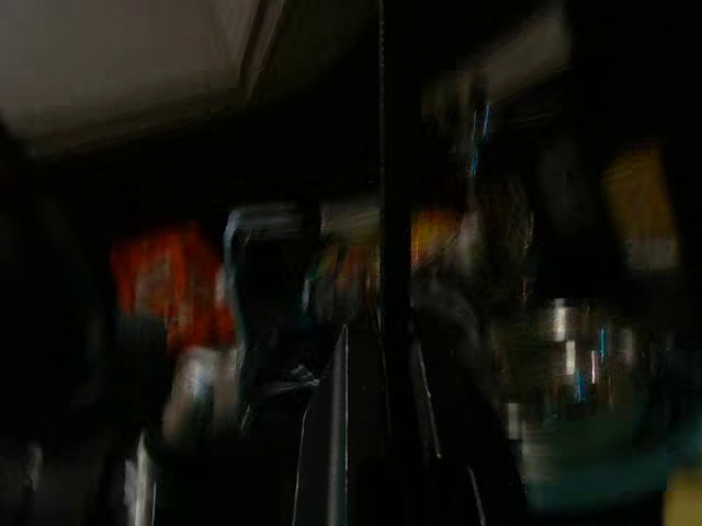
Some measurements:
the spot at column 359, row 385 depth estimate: 77 millimeters
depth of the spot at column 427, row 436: 70 millimeters
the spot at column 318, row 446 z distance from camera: 68 millimeters
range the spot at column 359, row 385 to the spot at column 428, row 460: 17 millimeters
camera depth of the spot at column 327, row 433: 70 millimeters
